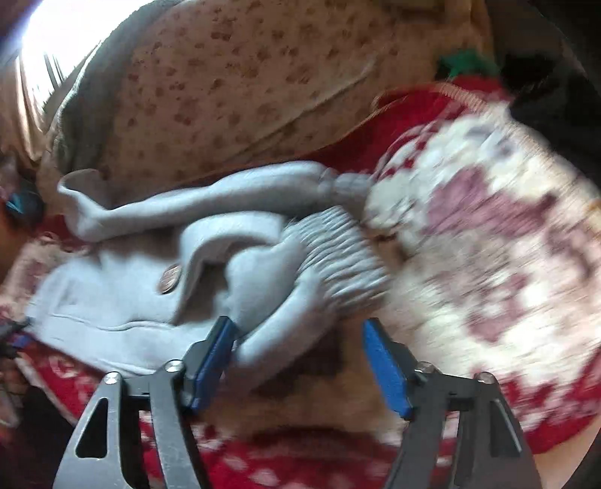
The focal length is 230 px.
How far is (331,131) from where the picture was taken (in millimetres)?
378

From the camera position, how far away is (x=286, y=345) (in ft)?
0.37

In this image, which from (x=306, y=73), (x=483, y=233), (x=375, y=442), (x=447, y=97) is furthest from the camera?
(x=306, y=73)

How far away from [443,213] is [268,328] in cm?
20.1

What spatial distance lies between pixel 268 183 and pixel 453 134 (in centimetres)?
24.0

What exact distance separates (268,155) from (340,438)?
17.44 inches

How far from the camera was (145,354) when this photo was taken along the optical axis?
0.463 feet

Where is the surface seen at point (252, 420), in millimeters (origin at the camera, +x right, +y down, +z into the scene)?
(-35, 126, 146)

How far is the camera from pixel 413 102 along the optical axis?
27.0cm

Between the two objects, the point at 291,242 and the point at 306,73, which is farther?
the point at 306,73

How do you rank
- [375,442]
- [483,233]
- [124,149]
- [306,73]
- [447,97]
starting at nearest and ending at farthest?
[375,442] → [483,233] → [447,97] → [306,73] → [124,149]

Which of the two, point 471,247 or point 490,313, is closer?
point 490,313

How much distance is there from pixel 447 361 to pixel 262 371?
0.14 meters

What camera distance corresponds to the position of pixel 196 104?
1.237ft

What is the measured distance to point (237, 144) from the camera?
1.321 ft

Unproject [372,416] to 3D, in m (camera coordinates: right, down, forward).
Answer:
(0.055, 0.115, 0.134)

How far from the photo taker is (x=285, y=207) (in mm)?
151

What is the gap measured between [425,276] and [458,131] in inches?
7.37

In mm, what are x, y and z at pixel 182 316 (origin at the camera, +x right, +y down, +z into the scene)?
(-85, 42, 152)

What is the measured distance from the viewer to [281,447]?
13.1 cm

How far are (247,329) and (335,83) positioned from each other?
1.463 ft

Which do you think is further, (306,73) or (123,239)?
(306,73)

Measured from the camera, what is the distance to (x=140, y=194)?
0.46 metres
